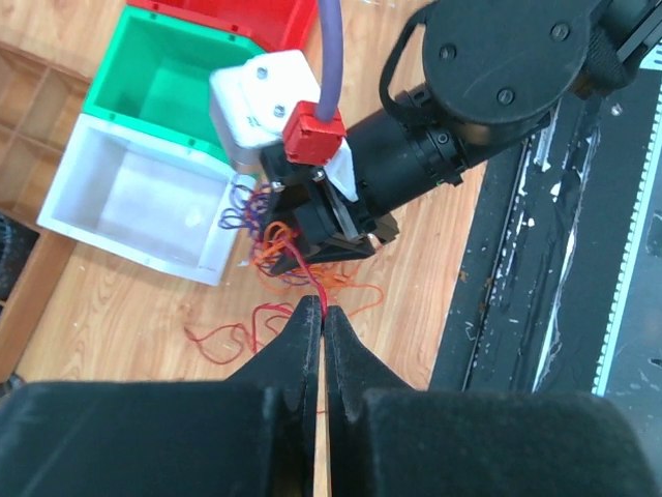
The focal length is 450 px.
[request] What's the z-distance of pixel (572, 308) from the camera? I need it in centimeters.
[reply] Approximately 45.7 cm
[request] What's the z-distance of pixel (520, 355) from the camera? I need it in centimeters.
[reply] Approximately 45.9 cm
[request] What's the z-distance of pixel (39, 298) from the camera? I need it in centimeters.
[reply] Approximately 48.6 cm
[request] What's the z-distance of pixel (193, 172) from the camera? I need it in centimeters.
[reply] Approximately 49.9 cm
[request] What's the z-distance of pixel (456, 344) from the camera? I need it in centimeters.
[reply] Approximately 46.8 cm
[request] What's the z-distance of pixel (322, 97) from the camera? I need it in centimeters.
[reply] Approximately 17.0 cm
